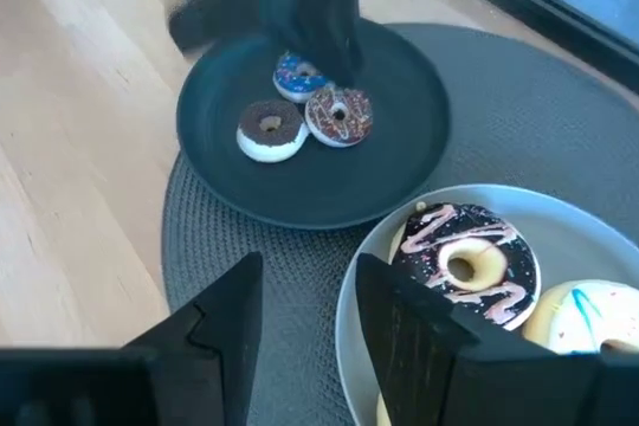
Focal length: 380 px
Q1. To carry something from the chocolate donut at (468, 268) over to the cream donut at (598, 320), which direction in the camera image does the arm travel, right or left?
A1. right

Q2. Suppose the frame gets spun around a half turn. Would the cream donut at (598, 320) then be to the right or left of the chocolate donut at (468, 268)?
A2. left

